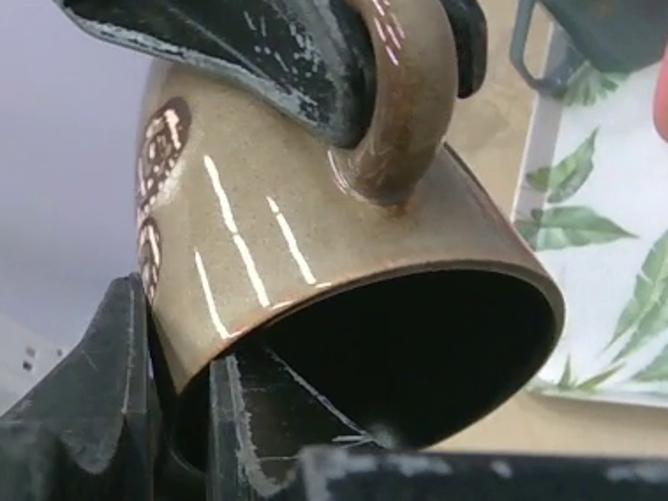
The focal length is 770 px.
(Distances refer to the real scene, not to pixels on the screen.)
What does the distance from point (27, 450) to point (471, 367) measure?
0.125 m

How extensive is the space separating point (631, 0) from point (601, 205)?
12.3 cm

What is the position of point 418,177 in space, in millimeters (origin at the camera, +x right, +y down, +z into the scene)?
(11, -10, 108)

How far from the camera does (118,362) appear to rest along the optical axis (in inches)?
3.81

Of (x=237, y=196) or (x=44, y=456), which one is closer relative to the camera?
(x=44, y=456)

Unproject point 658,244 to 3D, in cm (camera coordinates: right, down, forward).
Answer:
(17.6, -0.5, 46.5)

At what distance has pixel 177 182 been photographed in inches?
4.84

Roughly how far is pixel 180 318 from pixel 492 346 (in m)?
0.062

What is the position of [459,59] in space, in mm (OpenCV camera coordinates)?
(17, -27, 110)

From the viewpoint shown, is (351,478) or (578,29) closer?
(351,478)

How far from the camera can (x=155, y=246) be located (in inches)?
4.82

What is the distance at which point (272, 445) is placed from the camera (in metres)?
0.076

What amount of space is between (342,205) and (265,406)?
0.111ft

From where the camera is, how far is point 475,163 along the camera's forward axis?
59.5cm

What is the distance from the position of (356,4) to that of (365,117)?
14 millimetres

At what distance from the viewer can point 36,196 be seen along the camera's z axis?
74.6 centimetres

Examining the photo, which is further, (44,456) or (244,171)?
(244,171)

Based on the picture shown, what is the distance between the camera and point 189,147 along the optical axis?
12.4 cm

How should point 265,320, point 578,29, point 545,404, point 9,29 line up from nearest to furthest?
point 265,320 → point 545,404 → point 578,29 → point 9,29

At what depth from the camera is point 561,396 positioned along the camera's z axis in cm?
44.8

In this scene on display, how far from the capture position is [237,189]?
116 millimetres

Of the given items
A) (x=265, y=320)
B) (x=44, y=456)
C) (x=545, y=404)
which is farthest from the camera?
(x=545, y=404)

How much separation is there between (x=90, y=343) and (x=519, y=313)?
0.240ft
